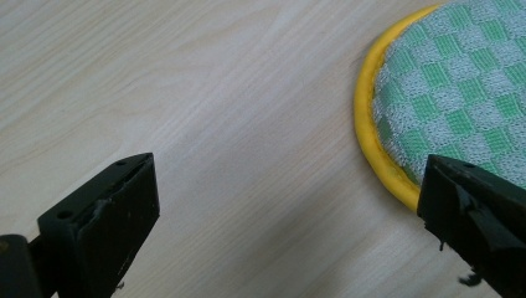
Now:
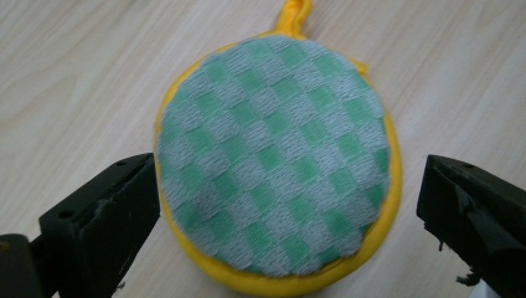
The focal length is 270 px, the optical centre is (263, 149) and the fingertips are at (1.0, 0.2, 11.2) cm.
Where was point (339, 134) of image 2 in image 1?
out of view
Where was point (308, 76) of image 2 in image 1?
out of view
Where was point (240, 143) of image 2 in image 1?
[478, 85]
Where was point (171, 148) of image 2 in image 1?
[406, 77]
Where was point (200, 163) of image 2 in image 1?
[435, 96]
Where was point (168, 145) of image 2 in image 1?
[403, 74]
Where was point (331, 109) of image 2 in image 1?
out of view
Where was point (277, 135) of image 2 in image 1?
[519, 86]
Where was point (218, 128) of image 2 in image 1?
[457, 68]
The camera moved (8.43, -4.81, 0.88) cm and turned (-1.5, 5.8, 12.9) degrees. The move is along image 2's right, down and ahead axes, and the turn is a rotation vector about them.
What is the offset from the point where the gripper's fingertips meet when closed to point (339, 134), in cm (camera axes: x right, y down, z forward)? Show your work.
In image 1: out of view, so can't triangulate
Depth ≈ 11.7 cm
Right of the camera = (x − centre x) × depth / focal length = (339 − 263) × 11.7 / 270 = 3.3 cm
Down from the camera = (y − centre y) × depth / focal length = (134 − 149) × 11.7 / 270 = -0.7 cm
Offset = (right, down, depth) − fingertips = (3.3, -0.7, 11.7) − (1.0, 0.2, 11.2) = (2.3, -0.9, 0.5) cm
Between the fingers? maybe
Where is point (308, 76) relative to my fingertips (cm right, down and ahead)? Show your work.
In image 1: out of view, so can't triangulate
Depth ≈ 12.3 cm
Right of the camera = (x − centre x) × depth / focal length = (308 − 263) × 12.3 / 270 = 2.0 cm
Down from the camera = (y − centre y) × depth / focal length = (76 − 149) × 12.3 / 270 = -3.3 cm
Offset = (right, down, depth) − fingertips = (2.0, -3.3, 12.3) − (1.0, 0.2, 11.2) = (1.0, -3.5, 1.1) cm
Between the fingers? no
